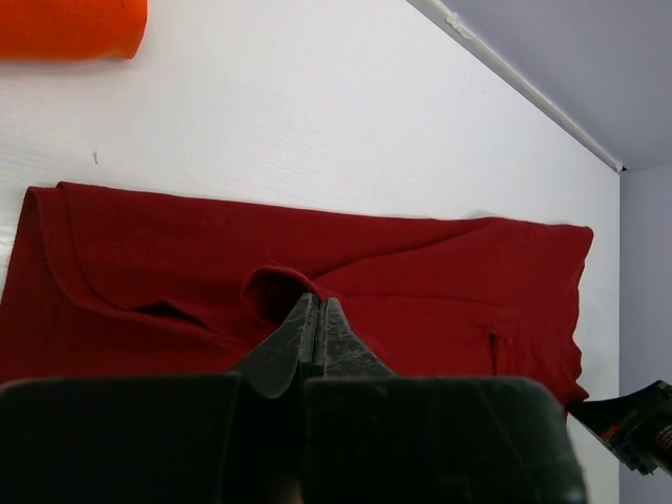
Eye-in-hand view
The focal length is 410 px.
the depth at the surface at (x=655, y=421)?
447 millimeters.
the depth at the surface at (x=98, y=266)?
223 millimeters.
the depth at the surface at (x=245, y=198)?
285 millimeters.
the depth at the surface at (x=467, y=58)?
464 millimeters.
